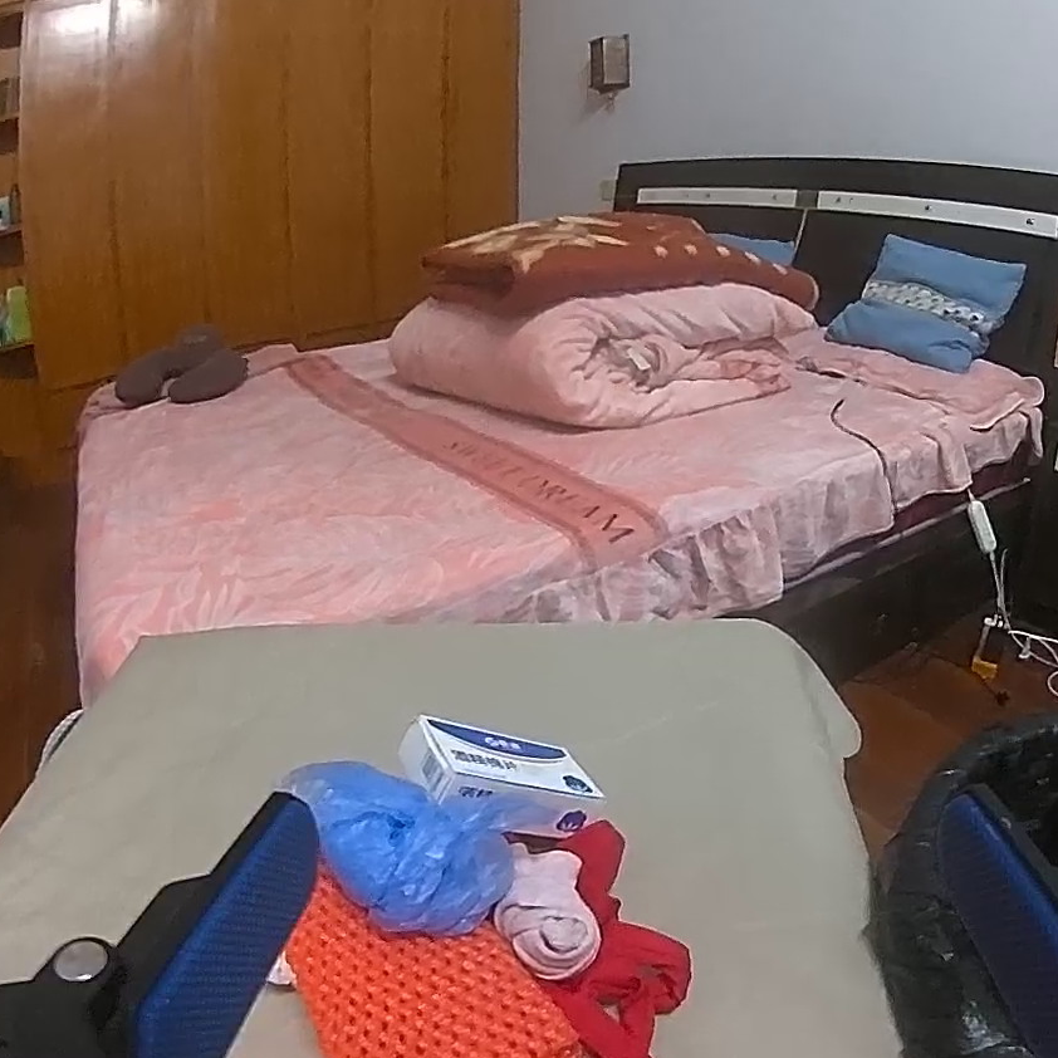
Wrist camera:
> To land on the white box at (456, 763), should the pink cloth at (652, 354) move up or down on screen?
down
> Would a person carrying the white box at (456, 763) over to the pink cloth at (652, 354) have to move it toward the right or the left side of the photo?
right
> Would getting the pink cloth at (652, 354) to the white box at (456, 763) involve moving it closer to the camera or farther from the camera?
closer
